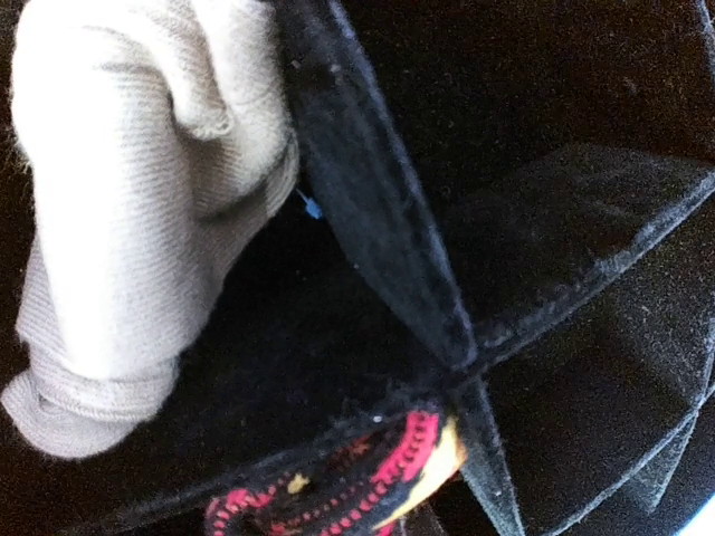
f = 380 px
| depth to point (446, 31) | 8cm. |
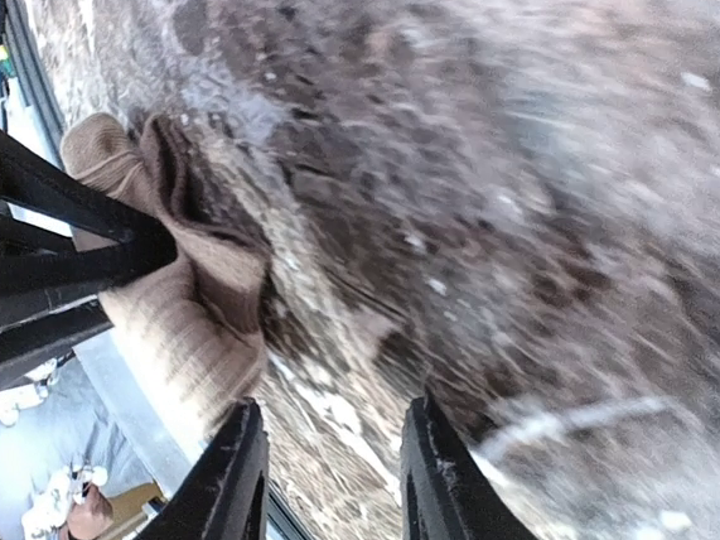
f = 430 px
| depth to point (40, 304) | 8cm. |
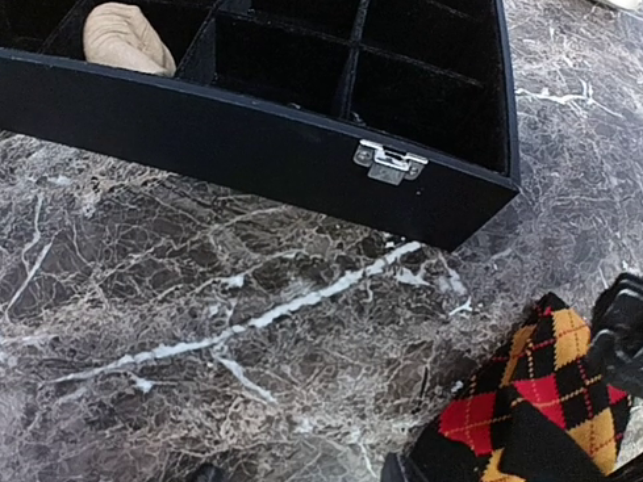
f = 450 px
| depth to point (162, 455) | 19cm. |
